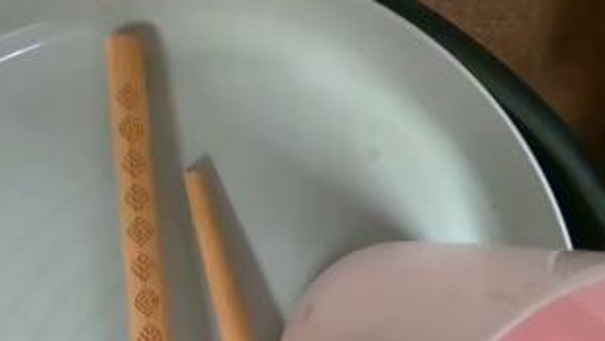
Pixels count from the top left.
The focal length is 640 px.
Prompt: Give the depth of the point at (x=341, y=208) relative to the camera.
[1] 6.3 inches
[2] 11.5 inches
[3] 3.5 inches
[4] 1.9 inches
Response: [1] 6.3 inches

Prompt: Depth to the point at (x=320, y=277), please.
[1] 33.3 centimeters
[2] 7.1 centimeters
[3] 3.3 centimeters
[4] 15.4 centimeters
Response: [4] 15.4 centimeters

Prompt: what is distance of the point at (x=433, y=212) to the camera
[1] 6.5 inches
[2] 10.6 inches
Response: [1] 6.5 inches

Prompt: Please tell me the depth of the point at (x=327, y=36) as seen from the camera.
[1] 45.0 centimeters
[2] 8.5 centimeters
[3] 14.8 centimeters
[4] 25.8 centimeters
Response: [3] 14.8 centimeters

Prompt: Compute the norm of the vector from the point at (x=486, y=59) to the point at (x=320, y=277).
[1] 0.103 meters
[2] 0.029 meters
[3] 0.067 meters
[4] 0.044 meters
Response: [3] 0.067 meters

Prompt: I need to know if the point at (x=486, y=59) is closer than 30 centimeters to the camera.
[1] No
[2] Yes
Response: [2] Yes

